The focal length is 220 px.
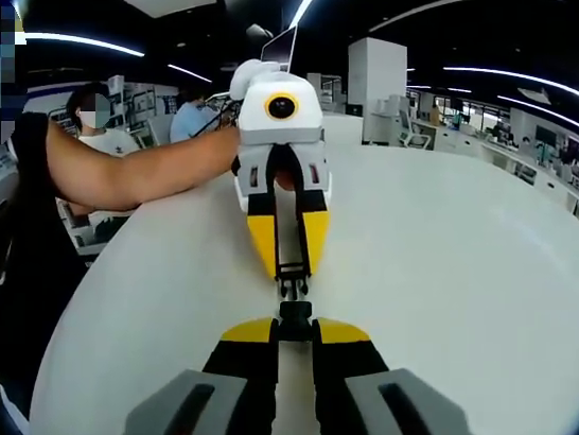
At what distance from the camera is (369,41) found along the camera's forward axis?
11.017 feet

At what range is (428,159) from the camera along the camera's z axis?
1.810ft

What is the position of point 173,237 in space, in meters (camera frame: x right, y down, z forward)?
(-0.134, 0.022, 0.233)

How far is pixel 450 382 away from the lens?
81 millimetres

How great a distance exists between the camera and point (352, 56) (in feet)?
13.394

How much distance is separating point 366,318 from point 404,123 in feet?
11.916

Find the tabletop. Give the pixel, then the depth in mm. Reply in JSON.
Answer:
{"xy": [467, 289], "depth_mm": 145}

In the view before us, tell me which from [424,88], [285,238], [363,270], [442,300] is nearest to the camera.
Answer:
[442,300]

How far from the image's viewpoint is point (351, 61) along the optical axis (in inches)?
164.91

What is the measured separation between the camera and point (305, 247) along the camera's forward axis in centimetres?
17.5

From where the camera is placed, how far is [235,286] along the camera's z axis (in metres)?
0.169

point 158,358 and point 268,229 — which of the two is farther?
point 268,229

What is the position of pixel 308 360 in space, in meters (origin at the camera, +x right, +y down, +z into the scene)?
(0.011, 0.084, 0.113)

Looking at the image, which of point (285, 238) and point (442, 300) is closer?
point (442, 300)

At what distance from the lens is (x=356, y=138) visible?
1.995 m

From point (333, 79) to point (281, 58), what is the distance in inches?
221.78

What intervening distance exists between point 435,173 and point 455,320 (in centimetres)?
42.1

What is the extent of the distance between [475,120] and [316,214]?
5584mm
